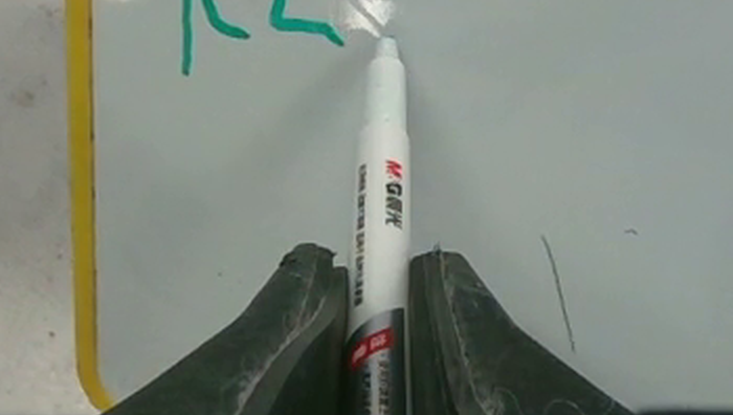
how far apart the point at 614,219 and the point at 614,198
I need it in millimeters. 6 mm
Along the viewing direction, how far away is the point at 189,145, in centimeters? 21.4 cm
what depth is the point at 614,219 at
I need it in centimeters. 20.9 cm
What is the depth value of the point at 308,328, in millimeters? 104 mm
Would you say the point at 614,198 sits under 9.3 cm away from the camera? no
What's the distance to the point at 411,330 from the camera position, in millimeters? 126 mm
